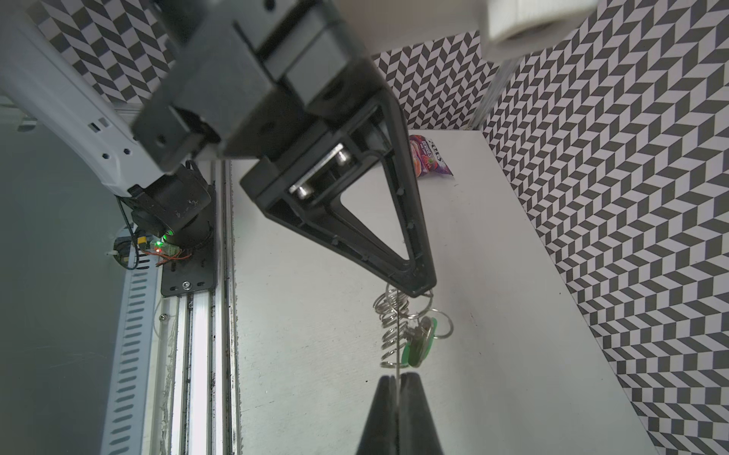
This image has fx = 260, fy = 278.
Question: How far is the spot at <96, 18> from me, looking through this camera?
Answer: 41.1 centimetres.

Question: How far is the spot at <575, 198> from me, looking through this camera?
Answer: 55.8 centimetres.

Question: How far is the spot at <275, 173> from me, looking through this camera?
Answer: 10.1 centimetres.

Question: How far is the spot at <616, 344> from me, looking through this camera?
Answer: 50.3 centimetres.

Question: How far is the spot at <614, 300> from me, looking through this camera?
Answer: 50.2 centimetres.

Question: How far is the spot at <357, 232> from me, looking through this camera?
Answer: 12.2 centimetres.

